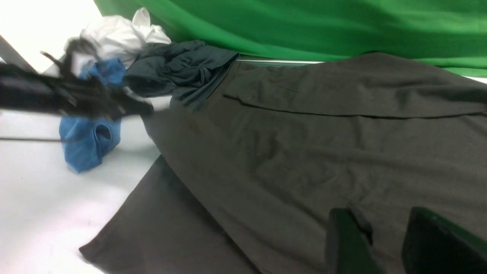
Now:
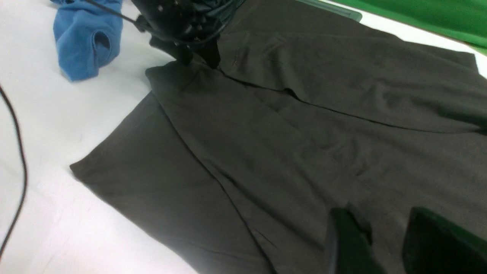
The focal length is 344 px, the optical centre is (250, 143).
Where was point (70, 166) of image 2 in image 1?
[80, 249]
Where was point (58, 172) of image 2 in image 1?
[67, 257]
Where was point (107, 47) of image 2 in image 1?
[108, 137]
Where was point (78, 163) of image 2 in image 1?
[88, 244]
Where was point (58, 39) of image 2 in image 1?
[63, 138]
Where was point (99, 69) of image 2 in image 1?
[103, 158]
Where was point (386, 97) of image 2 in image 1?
[370, 126]
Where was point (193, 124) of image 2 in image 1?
[193, 186]
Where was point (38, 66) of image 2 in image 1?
[46, 167]
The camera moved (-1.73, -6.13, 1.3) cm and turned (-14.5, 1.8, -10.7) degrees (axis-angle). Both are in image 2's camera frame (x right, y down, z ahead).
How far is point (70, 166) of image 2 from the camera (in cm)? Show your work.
In image 1: (80, 249)
Lens distortion: small
With the camera's turn undone = (80, 249) rotated by (14.5, -1.8, 10.7) degrees = (64, 127)
Disparity in y = 127 − 166 = -39 px
Pixels from centre = 127 − 143 = -16 px
Depth = (focal length × move down − pixels from centre × move ahead) ÷ disparity = (344 × (-6.13) − (-16) × 1.3) ÷ (-39) = (-2108.72 − (-20.8)) ÷ (-39) = -2087.92 ÷ (-39) = 53.5 cm
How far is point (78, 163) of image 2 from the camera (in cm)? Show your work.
In image 1: (88, 244)
Lens distortion: small
With the camera's turn undone = (88, 244) rotated by (14.5, -1.8, 10.7) degrees = (72, 124)
Disparity in y = 124 − 163 = -39 px
Pixels from centre = 124 − 143 = -19 px
Depth = (focal length × move down − pixels from centre × move ahead) ÷ disparity = (344 × (-6.13) − (-19) × 1.3) ÷ (-39) = (-2108.72 − (-24.7)) ÷ (-39) = -2084.02 ÷ (-39) = 53.4 cm
